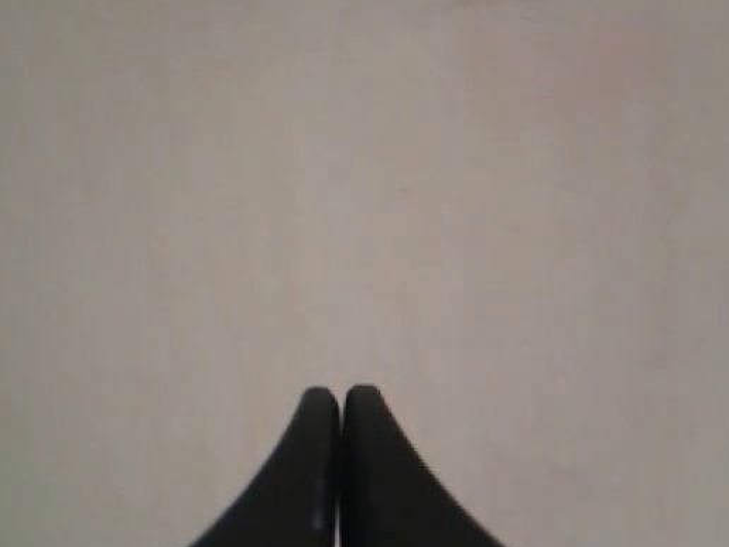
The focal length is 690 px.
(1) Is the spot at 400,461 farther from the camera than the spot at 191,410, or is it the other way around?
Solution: spot at 191,410
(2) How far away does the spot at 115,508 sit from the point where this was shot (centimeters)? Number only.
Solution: 32.5
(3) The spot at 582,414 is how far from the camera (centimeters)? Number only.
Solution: 38.1
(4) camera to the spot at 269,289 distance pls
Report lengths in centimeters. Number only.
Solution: 31.4
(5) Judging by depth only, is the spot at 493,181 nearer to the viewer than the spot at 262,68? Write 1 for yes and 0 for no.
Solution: 0
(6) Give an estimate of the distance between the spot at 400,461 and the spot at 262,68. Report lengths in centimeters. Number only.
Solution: 22.8
